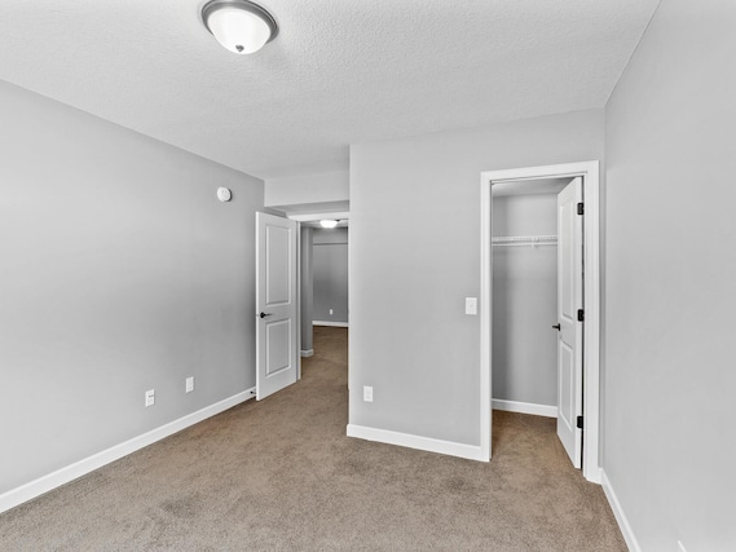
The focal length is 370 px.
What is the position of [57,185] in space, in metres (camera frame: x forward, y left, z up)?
(2.31, 2.01, 0.59)

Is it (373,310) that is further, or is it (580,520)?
(373,310)

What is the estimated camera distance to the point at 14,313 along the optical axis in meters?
2.08

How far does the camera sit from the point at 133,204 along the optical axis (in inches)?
110

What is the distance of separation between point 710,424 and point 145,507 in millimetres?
2665

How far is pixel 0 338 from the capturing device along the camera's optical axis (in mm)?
2021

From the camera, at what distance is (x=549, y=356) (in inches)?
144

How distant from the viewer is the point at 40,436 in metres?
2.21

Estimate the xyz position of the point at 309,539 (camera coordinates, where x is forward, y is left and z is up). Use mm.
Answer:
(1871, 300, -1344)

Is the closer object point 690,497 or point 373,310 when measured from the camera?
point 690,497

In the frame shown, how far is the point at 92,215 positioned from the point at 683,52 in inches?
129

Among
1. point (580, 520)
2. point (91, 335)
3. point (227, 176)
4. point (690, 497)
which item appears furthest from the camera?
point (227, 176)

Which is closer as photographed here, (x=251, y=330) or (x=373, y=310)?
(x=373, y=310)

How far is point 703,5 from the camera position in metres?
1.20

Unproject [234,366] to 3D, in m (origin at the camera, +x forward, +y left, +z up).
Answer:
(3.84, 1.41, -0.95)

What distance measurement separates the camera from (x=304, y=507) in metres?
2.13

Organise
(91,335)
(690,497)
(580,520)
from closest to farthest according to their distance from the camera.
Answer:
(690,497), (580,520), (91,335)

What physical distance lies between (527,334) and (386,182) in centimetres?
210

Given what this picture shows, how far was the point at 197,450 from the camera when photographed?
2807mm

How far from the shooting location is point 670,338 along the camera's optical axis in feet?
4.67

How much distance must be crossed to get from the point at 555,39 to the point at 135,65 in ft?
6.93

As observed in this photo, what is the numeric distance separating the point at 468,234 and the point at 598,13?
4.68ft

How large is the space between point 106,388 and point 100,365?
0.18m
